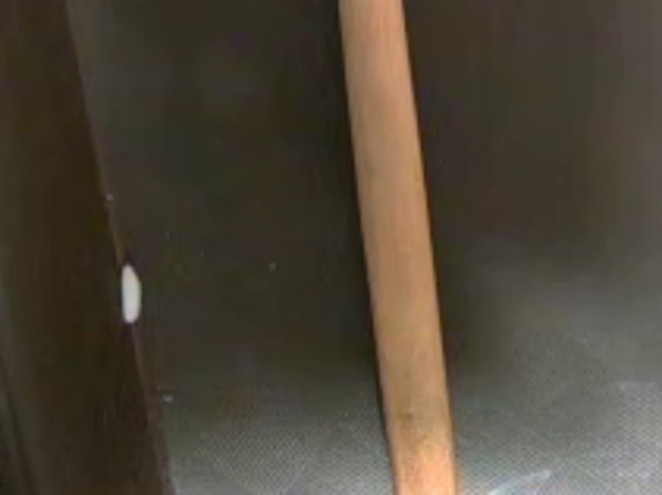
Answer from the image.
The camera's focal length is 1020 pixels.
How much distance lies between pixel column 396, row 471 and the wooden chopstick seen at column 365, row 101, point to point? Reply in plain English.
The distance is about 43mm.
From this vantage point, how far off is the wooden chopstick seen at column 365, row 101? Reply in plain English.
Maybe 114mm.
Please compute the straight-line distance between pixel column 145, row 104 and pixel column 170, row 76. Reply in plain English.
Estimated: 4mm.
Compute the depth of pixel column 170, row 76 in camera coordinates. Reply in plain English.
116mm from the camera.
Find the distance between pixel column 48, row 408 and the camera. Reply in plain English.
It's 114mm away.
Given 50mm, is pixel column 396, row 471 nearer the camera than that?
no
